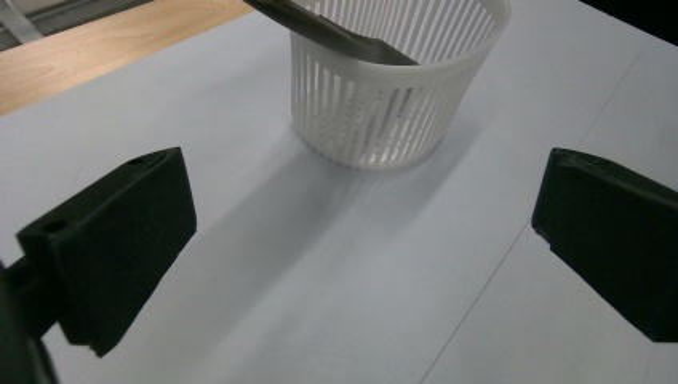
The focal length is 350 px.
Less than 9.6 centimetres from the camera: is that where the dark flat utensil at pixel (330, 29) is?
No

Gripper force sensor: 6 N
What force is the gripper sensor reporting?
The gripper force sensor reports 6 N.

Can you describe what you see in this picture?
A white plastic basket with slotted sides stands on a white surface, with a dark utensil-like object resting in it. Two black gripper fingers reach in from the left and right, and soft shadows fall across the surface. A bit of light wood is visible in the upper left corner.

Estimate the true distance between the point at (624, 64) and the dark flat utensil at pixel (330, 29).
Roughly 39 centimetres.

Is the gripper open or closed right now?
The gripper is open, with a wide gap between its two fingers.

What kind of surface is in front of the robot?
It is a smooth white surface, like a sheet covering a table, with a strip of light wood showing at one corner.

